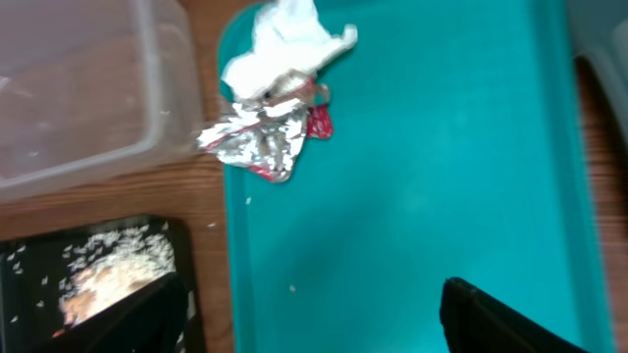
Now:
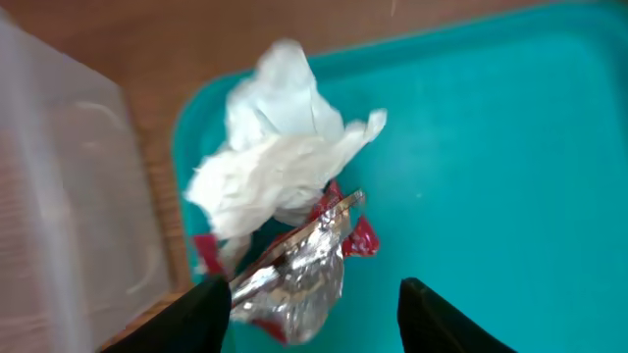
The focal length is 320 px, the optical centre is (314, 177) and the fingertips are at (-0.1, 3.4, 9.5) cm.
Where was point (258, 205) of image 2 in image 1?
[264, 82]
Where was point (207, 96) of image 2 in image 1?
[243, 17]
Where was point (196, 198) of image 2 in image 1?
[229, 78]
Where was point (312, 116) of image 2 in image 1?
[310, 32]
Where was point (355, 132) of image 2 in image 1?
[335, 40]
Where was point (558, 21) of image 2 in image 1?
out of view
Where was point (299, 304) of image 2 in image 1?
[275, 153]
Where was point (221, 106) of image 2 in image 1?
[251, 25]
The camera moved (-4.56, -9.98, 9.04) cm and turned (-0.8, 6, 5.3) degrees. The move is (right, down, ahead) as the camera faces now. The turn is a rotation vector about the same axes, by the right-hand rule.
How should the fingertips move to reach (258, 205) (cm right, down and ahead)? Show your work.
In image 1: (264, 82)
Lens distortion: small
With the camera's turn undone = (264, 82) rotated by (0.8, -6, -5.3) degrees = (220, 82)
Shift in y = 82 - 205 = -123 px
Pixels from centre = 82 - 177 = -95 px
Depth = (focal length · move down - pixels from centre · move ahead) / shift = (320 · (-9.98) - (-95) · 9.04) / (-123) = (-3193.6 - (-858.8)) / (-123) = -2334.8 / (-123) = 19.0 cm
Right of the camera = (x - centre x) · depth / focal length = (258 - 314) · 19.0 / 320 = -3.3 cm
Down from the camera = (y - centre y) · depth / focal length = (205 - 177) · 19.0 / 320 = 1.7 cm
Offset = (right, down, depth) - fingertips = (-3.3, 1.7, 19.0) - (-0.1, 3.4, 9.5) = (-3.2, -1.7, 9.5) cm
Between the fingers? no
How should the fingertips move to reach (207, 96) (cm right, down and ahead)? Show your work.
In image 1: (243, 17)
Lens distortion: small
With the camera's turn undone = (243, 17) rotated by (0.8, -6, -5.3) degrees = (191, 15)
Shift in y = 15 - 96 = -81 px
Pixels from centre = 15 - 177 = -162 px
Depth = (focal length · move down - pixels from centre · move ahead) / shift = (320 · (-9.98) - (-162) · 9.04) / (-81) = (-3193.6 - (-1464.48)) / (-81) = -1729.12 / (-81) = 21.3 cm
Right of the camera = (x - centre x) · depth / focal length = (207 - 314) · 21.3 / 320 = -7.1 cm
Down from the camera = (y - centre y) · depth / focal length = (96 - 177) · 21.3 / 320 = -5.4 cm
Offset = (right, down, depth) - fingertips = (-7.1, -5.4, 21.3) - (-0.1, 3.4, 9.5) = (-7.0, -8.8, 11.8) cm
Between the fingers? no
